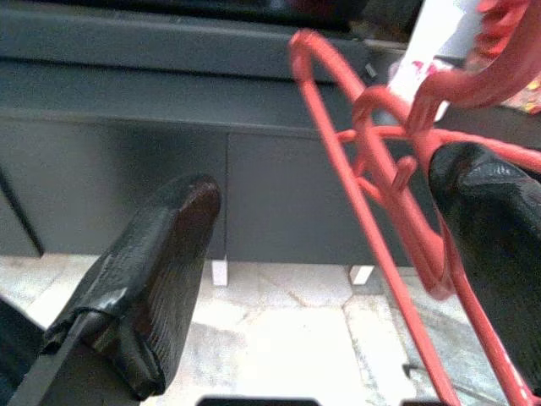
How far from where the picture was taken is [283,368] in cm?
79.8

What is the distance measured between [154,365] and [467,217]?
0.074m

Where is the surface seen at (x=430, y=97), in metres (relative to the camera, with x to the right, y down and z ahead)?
(0.047, -0.030, 0.100)

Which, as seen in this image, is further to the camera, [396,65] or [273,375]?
[273,375]

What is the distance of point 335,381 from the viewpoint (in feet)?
2.585

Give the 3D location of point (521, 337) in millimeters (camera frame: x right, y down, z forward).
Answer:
(50, 28, 68)

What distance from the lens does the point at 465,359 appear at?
0.853 meters

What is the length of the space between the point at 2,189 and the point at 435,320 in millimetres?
1041

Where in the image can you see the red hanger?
(363, 215)

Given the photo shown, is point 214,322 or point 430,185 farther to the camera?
point 214,322

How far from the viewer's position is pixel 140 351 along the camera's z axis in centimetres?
6.1

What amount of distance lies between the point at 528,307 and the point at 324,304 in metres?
0.916

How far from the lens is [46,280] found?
2.968 ft

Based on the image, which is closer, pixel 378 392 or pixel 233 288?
pixel 378 392

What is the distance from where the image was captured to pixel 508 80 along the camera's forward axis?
0.073 meters

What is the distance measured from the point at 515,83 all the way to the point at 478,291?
4.9 centimetres

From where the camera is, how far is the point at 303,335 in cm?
86.6

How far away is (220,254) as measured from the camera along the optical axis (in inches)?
28.91
